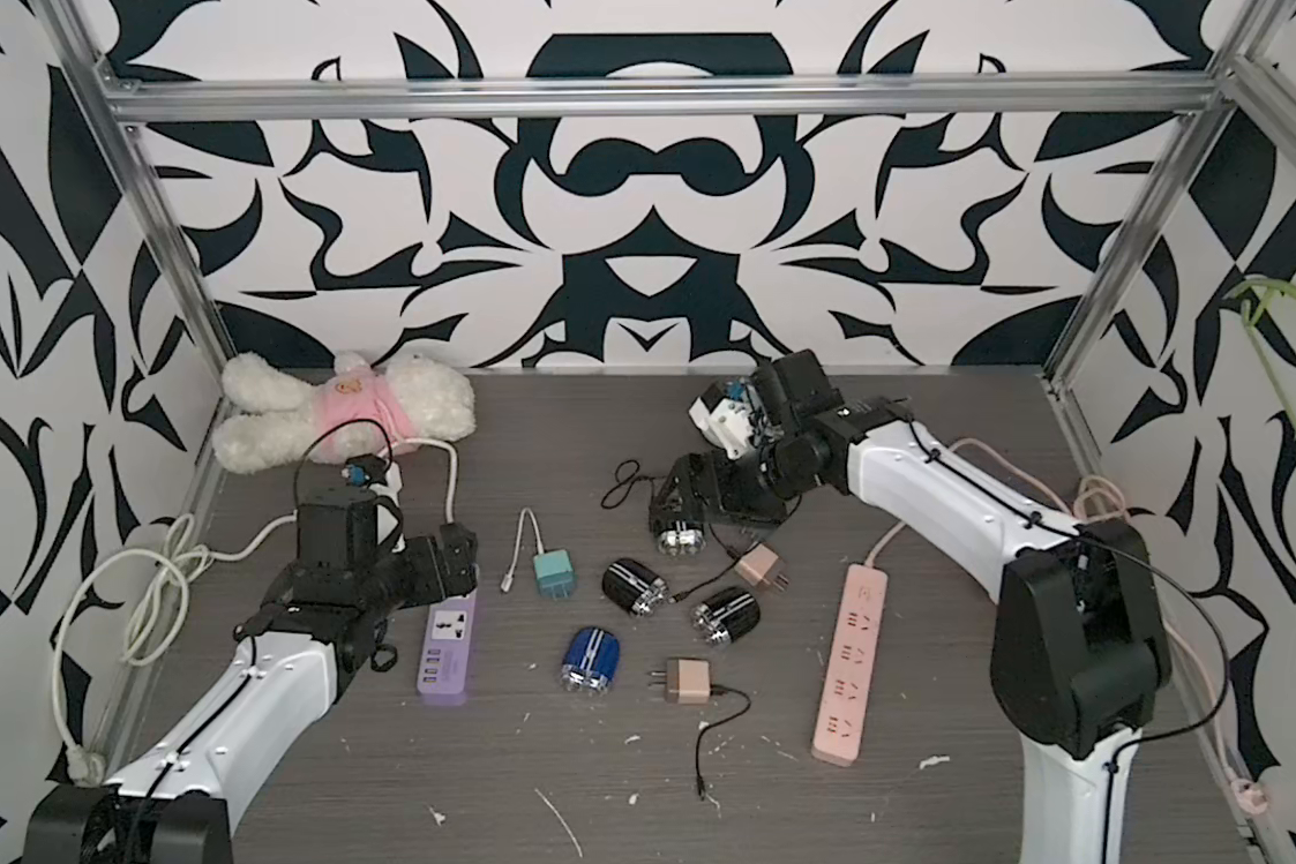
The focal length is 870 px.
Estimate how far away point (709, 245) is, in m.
1.115
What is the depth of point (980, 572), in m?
0.596
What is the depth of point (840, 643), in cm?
93.9
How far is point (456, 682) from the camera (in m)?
0.908
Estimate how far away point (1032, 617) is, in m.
0.525
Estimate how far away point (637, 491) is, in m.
1.046
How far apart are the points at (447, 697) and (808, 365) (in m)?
0.497
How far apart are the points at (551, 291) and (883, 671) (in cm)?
62.9
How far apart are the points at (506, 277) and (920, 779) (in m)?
0.766
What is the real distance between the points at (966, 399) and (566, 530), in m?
0.600
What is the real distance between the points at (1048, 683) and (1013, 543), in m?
0.087
